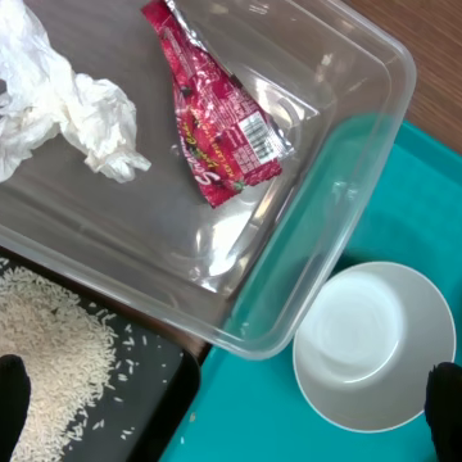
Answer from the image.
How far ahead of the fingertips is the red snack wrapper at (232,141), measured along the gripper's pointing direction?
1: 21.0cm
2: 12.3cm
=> 1: 21.0cm
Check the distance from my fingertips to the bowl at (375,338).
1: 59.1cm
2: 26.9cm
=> 2: 26.9cm
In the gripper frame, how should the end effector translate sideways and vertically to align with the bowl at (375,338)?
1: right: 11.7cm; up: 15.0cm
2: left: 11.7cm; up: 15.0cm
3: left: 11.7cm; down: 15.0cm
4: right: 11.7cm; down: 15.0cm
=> 4: right: 11.7cm; down: 15.0cm
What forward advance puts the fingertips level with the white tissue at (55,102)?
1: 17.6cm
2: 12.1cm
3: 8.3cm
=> 1: 17.6cm
